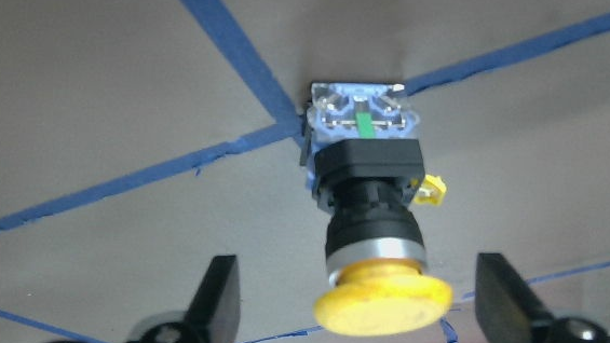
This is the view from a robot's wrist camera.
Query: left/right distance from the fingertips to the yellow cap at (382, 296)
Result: right: 0.005 metres
